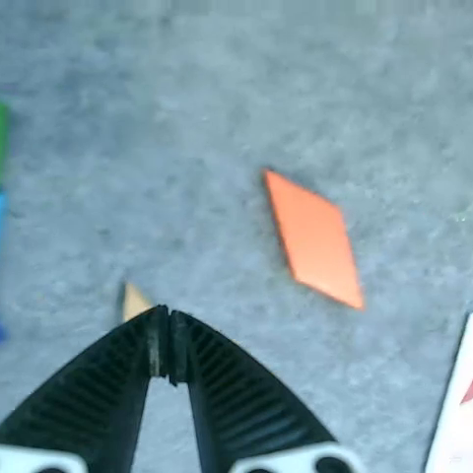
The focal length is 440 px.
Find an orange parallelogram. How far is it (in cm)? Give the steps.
Location: (313, 237)
Edge pixels: (282, 248), (346, 230)
Span in pixels = sqrt((346 - 282)^2 + (248 - 230)^2) = 66 px
True span ≈ 2.7 cm
Depth = focal length * true span / span in pixels = 440 * 2.7 / 66 = 18.0 cm
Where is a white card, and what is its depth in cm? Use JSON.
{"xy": [469, 404], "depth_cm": 21.8}
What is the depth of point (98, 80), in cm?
16.7
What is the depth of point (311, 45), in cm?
16.8
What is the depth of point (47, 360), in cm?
19.9
